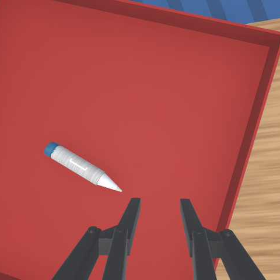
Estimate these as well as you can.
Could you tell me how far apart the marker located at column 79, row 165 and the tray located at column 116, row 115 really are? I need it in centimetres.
6.3 cm
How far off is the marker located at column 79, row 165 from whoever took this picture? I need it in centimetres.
21.0 cm
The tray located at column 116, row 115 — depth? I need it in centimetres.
21.7 cm
